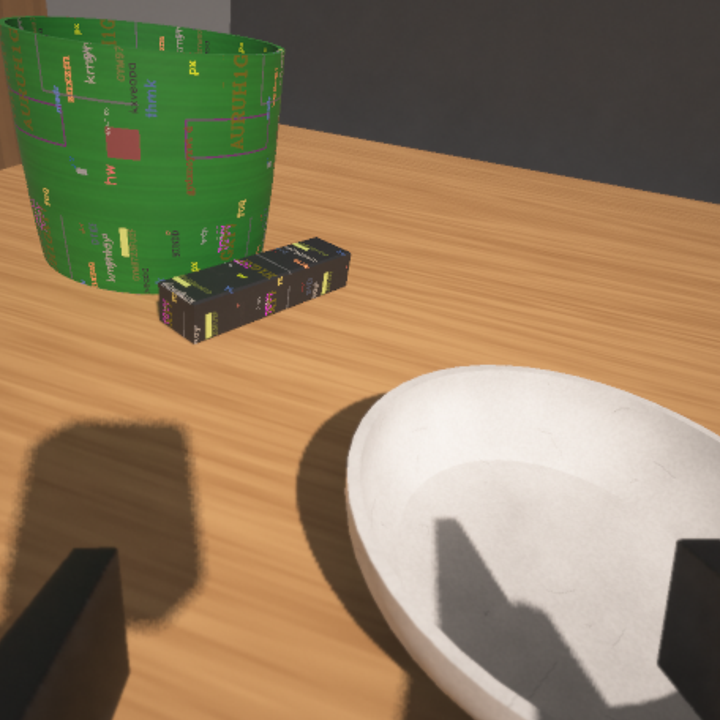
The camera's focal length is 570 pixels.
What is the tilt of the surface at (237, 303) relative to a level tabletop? ~90 deg
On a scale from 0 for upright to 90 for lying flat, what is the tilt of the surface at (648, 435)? ~16 deg
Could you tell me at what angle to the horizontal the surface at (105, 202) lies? ~88 deg
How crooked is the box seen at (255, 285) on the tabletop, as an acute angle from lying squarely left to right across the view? ~51 deg
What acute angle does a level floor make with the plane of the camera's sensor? ~58 deg
